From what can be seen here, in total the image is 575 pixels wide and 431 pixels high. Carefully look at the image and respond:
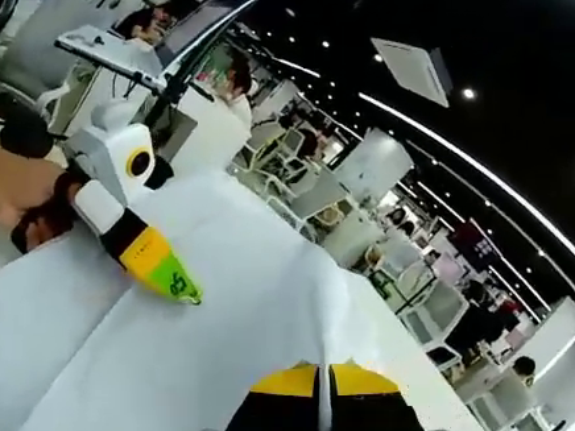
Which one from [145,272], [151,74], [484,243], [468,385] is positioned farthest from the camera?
[484,243]

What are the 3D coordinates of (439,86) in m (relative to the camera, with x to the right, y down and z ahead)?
(1.636, -1.507, 2.530)

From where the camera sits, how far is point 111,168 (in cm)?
16.1

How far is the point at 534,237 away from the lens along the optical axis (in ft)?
11.75

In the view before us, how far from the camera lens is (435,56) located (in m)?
2.25

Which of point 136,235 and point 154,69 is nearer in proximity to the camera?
point 136,235

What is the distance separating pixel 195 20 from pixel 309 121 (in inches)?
163.83

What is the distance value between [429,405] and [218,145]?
2012 millimetres

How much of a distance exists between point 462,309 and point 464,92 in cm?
224.6

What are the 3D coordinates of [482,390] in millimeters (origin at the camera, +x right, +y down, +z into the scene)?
(1605, 1470, 1554)

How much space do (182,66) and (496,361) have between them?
3352 mm

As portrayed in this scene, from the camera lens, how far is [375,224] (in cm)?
355.9

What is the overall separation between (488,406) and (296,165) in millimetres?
3990

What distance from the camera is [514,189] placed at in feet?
9.59

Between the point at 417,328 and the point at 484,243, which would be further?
the point at 484,243

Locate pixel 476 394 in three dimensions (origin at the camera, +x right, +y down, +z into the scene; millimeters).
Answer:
(1572, 1518, 1575)

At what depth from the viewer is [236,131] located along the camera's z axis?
2.02 m

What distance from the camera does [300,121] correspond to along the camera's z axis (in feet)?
14.73

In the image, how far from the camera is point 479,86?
7.743 feet

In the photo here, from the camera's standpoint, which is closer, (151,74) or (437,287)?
(151,74)

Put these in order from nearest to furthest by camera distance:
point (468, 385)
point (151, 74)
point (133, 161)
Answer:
point (133, 161)
point (151, 74)
point (468, 385)

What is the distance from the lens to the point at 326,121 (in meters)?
4.52

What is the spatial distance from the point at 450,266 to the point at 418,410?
101.40 inches
